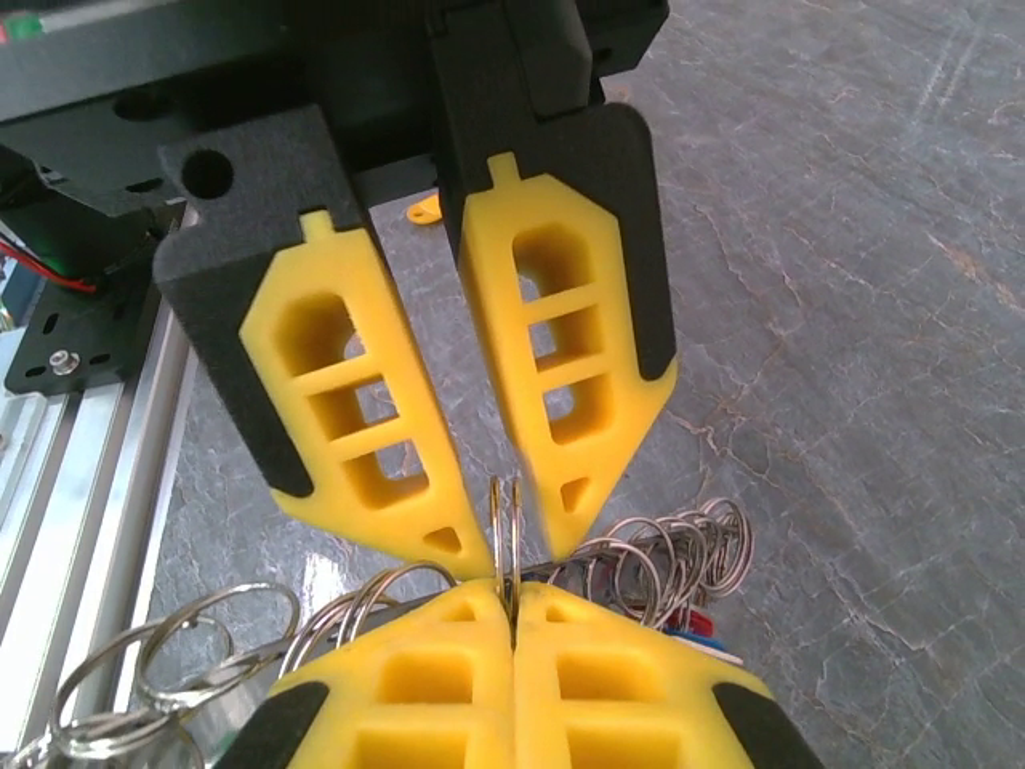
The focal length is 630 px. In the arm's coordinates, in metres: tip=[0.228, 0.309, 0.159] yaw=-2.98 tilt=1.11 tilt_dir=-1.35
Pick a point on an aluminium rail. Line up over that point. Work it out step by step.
Aluminium rail: at (79, 481)
Spot straight below the gripper: (569, 746)
Gap right in the image ≈ -0.229 m
Gap up in the image ≈ 0.112 m
Image right, in the arm's axes = (cos(yaw), sin(yaw)) = (cos(-2.98), sin(-2.98)) = (-0.987, -0.161)
Image up, in the arm's axes = (-sin(yaw), cos(yaw)) = (0.161, -0.987)
Move = gap right × image right + gap up × image up = -0.229 × (-0.987, -0.161) + 0.112 × (0.161, -0.987) = (0.244, -0.074) m
New position = tip + move = (0.228, 0.309) + (0.244, -0.074) = (0.472, 0.235) m
Length of the move = √(0.244² + (-0.074)²) = 0.255 m
Lined up before moving (within 0.02 m)? 0.255 ≥ 0.02, so no
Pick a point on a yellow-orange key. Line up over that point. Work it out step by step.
Yellow-orange key: at (425, 209)
Spot straight below the gripper: (569, 746)
Gap right in the image ≈ -0.072 m
Gap up in the image ≈ 0.278 m
Image right, in the arm's axes = (cos(yaw), sin(yaw)) = (cos(-2.98), sin(-2.98)) = (-0.987, -0.161)
Image up, in the arm's axes = (-sin(yaw), cos(yaw)) = (0.161, -0.987)
Move = gap right × image right + gap up × image up = -0.072 × (-0.987, -0.161) + 0.278 × (0.161, -0.987) = (0.116, -0.263) m
New position = tip + move = (0.228, 0.309) + (0.116, -0.263) = (0.344, 0.046) m
Length of the move = √(0.116² + (-0.263)²) = 0.287 m
Lined up before moving (within 0.02 m)? 0.287 ≥ 0.02, so no
